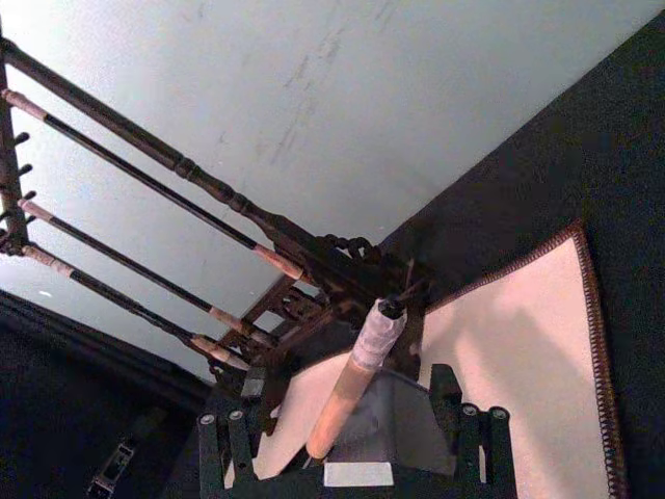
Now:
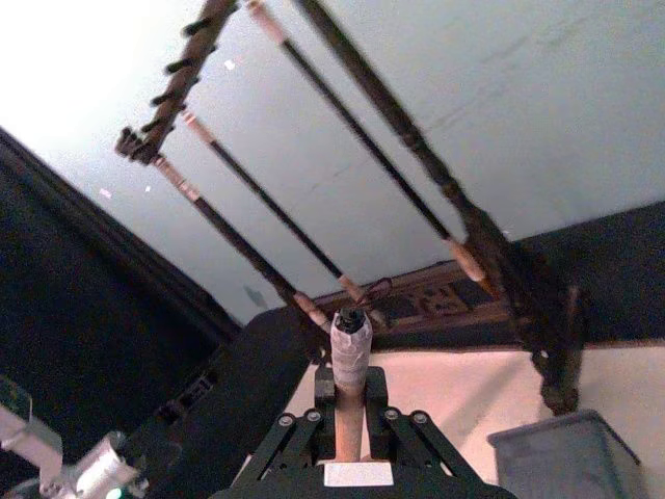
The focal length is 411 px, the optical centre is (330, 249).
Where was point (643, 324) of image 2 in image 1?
[464, 277]
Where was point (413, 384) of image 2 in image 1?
[319, 394]
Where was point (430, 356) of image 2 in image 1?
[331, 362]
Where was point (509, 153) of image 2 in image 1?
[347, 156]
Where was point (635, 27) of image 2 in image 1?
[381, 27]
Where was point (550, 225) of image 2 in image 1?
[411, 210]
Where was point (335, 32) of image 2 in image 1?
[81, 98]
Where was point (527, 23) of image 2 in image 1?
[302, 44]
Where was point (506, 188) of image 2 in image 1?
[361, 188]
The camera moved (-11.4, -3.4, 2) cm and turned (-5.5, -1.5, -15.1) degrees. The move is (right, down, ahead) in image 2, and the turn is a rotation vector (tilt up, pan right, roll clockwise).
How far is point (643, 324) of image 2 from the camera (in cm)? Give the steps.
In image 1: (464, 277)
Lens distortion: small
Corrected for the turn = (464, 277) rotated by (5.5, 1.5, 15.1) degrees = (468, 273)
Disparity in x = 468 - 643 = -175 px
Pixels from centre = 468 - 330 = 138 px
Depth = (focal length · move right - pixels from centre · move ahead) / disparity = (411 · (-11.4) - 138 · 2) / (-175) = (-4685.4 - 276) / (-175) = -4961.4 / (-175) = 28.4 cm
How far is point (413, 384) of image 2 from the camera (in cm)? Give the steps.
In image 1: (319, 394)
Lens distortion: small
Corrected for the turn = (319, 394) rotated by (5.5, 1.5, 15.1) degrees = (299, 345)
Disparity in x = 299 - 413 = -114 px
Pixels from centre = 299 - 330 = -31 px
Depth = (focal length · move right - pixels from centre · move ahead) / disparity = (411 · (-11.4) - (-31) · 2) / (-114) = (-4685.4 - (-62)) / (-114) = -4623.4 / (-114) = 40.6 cm
